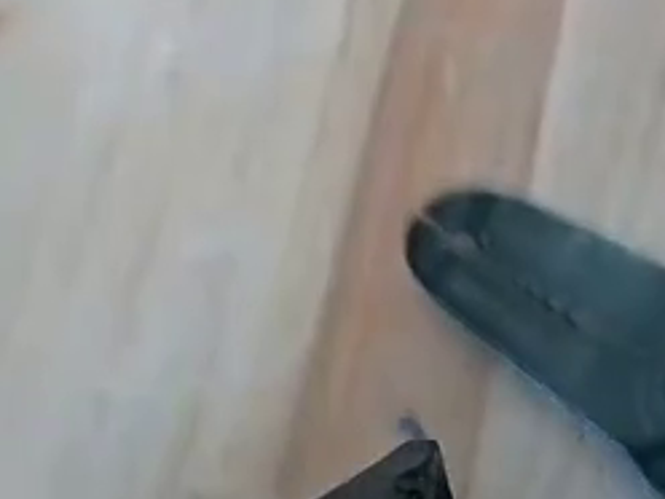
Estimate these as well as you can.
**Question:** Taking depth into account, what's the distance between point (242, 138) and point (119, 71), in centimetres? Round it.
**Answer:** 3 cm

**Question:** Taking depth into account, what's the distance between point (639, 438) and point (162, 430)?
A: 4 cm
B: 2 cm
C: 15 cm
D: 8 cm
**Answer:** D

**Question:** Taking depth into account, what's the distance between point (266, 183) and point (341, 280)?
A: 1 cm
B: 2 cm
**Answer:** B

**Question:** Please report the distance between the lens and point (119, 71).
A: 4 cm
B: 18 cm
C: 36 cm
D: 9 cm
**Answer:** B

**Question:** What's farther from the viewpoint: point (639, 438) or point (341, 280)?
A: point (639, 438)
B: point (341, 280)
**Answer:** B

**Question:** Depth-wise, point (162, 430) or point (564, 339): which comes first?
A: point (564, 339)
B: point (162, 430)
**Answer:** A

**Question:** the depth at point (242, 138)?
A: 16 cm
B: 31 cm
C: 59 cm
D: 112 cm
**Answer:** A

